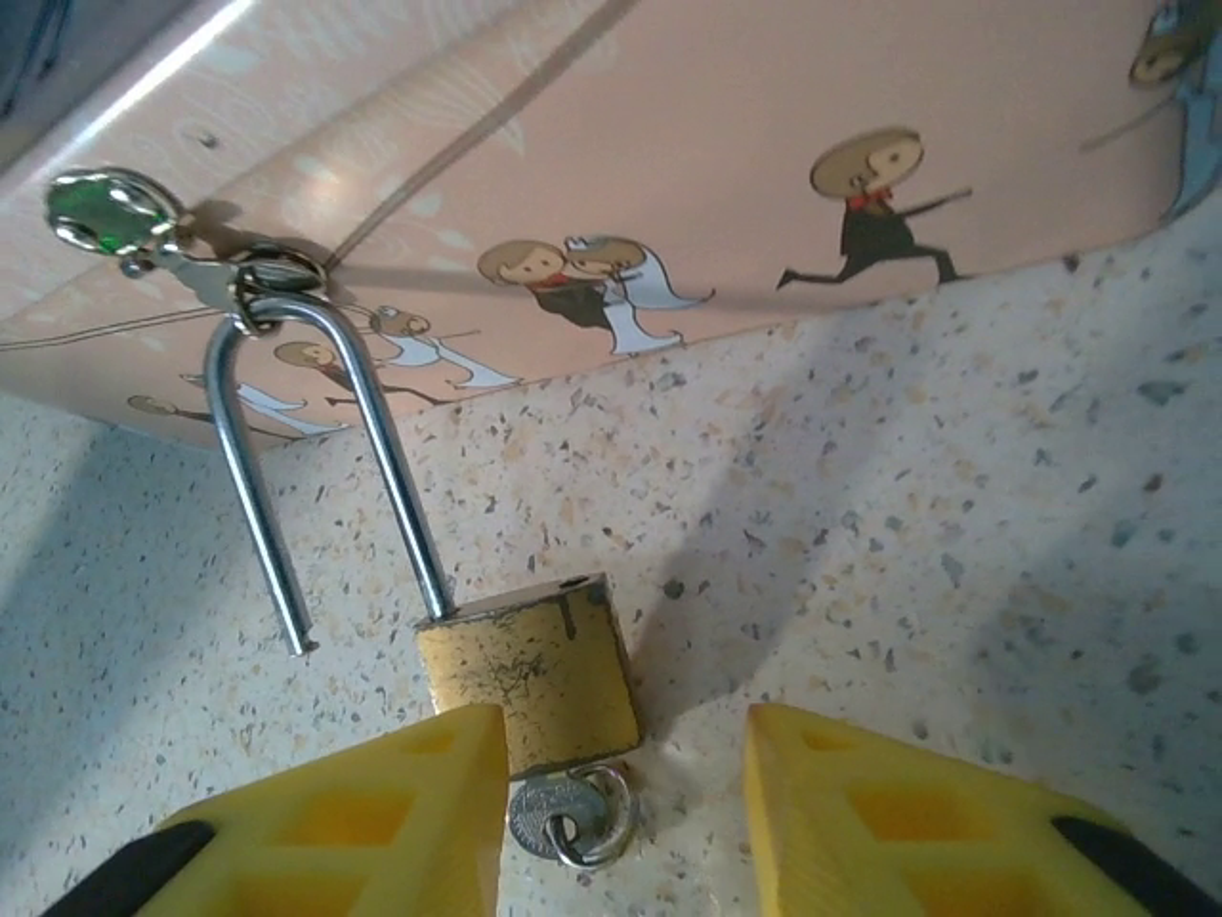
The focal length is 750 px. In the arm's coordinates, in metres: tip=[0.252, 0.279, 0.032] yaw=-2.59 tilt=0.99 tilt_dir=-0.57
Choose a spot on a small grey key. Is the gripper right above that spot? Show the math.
Small grey key: at (575, 818)
Spot straight below the gripper: (707, 748)
Gap right in the picture ≈ -0.020 m
Gap up in the picture ≈ -0.010 m
Picture right, in the arm's axes = (cos(yaw), sin(yaw)) = (cos(-2.59), sin(-2.59)) = (-0.852, -0.524)
Picture up, in the arm's axes = (-sin(yaw), cos(yaw)) = (0.524, -0.852)
Move = gap right × picture right + gap up × picture up = -0.020 × (-0.852, -0.524) + (-0.010) × (0.524, -0.852) = (0.012, 0.019) m
Target = tip + move = (0.252, 0.279) + (0.012, 0.019) = (0.264, 0.298) m
Distance to move = √(0.012² + 0.019²) = 0.022 m
Lined up (within 0.02 m)? 0.022 ≥ 0.02, so no
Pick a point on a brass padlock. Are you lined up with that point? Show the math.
Brass padlock: at (531, 669)
Spot straight below the gripper: (707, 748)
Gap right in the picture ≈ -0.016 m
Gap up in the picture ≈ 0.011 m
Picture right, in the arm's axes = (cos(yaw), sin(yaw)) = (cos(-2.59), sin(-2.59)) = (-0.852, -0.524)
Picture up, in the arm's axes = (-sin(yaw), cos(yaw)) = (0.524, -0.852)
Move = gap right × picture right + gap up × picture up = -0.016 × (-0.852, -0.524) + 0.011 × (0.524, -0.852) = (0.019, -0.001) m
Target = tip + move = (0.252, 0.279) + (0.019, -0.001) = (0.271, 0.278) m
Distance to move = √(0.019² + (-0.001)²) = 0.019 m
Lined up (within 0.02 m)? 0.019 < 0.02, so yes
